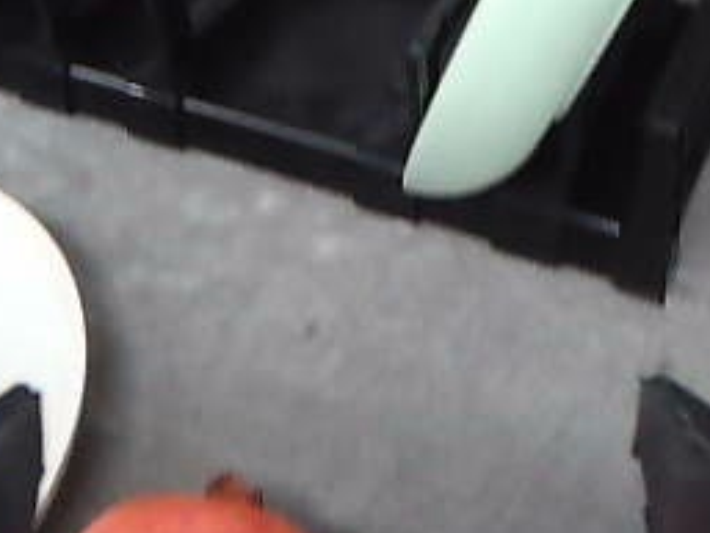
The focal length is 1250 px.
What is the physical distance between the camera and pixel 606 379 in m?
0.371

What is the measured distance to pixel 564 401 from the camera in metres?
0.369

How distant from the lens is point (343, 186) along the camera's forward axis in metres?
0.420

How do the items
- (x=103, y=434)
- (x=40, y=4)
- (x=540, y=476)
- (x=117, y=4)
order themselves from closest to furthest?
(x=540, y=476)
(x=103, y=434)
(x=40, y=4)
(x=117, y=4)

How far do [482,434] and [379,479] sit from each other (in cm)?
3.2

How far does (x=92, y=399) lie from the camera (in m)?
0.391

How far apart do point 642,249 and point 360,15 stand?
15.7cm

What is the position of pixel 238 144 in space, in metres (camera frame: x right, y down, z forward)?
(-0.040, -0.042, 0.433)

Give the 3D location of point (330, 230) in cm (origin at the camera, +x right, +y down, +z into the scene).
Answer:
(-0.8, -1.2, 41.7)

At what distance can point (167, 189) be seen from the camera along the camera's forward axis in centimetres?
43.7

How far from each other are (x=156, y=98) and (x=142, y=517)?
18.5 centimetres

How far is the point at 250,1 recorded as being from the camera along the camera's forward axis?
1.524 ft

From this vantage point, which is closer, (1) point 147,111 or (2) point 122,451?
(2) point 122,451

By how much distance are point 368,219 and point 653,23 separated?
0.393ft

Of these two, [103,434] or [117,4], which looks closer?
[103,434]

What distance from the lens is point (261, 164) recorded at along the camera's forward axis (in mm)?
434

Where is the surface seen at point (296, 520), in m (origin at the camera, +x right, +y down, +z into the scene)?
(-0.016, 0.070, 0.359)

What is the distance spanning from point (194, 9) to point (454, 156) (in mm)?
166

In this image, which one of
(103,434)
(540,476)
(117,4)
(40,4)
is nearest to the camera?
(540,476)

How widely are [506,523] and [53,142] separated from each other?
220 millimetres

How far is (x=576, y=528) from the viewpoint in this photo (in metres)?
0.346

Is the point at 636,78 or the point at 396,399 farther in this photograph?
the point at 636,78

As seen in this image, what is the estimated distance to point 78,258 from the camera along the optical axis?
0.425 meters
